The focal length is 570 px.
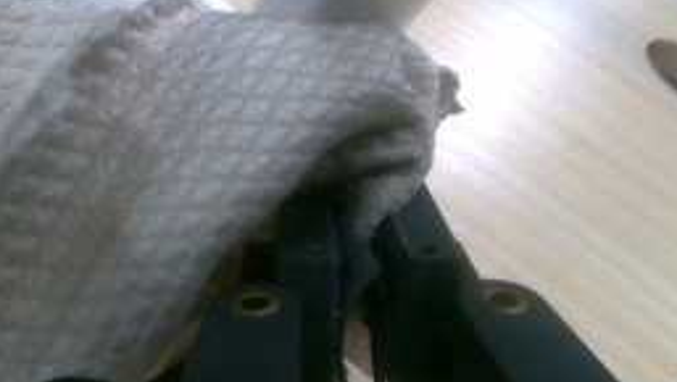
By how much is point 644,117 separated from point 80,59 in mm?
229

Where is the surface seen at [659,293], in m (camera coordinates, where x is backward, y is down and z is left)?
(-0.186, 0.032, -0.100)

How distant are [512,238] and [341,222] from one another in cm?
10.4

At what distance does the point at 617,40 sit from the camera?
0.278 m

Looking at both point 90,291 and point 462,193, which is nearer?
point 90,291

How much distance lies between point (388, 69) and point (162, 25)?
40 millimetres

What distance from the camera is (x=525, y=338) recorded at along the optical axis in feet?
0.216

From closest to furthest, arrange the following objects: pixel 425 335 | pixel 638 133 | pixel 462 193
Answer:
1. pixel 425 335
2. pixel 462 193
3. pixel 638 133

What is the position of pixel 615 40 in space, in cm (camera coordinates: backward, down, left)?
(-27.7, -7.1, -12.9)

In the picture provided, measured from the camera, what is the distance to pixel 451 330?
2.93 inches

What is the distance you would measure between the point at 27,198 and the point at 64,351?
25 mm

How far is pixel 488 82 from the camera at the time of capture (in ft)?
0.739

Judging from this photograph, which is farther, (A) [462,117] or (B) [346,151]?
(A) [462,117]

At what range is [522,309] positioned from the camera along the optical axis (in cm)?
7.1

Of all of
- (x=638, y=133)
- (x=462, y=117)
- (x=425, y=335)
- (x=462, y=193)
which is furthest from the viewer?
(x=638, y=133)

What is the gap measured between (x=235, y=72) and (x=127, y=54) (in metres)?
0.019

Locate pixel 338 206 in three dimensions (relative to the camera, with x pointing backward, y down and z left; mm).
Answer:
(-93, 2, 0)

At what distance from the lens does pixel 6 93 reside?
93mm

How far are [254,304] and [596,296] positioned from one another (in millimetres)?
139

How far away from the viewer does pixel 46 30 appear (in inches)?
3.96

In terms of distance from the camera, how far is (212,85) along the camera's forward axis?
9.2 cm

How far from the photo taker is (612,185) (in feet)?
0.695

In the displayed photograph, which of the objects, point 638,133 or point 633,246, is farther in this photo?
point 638,133
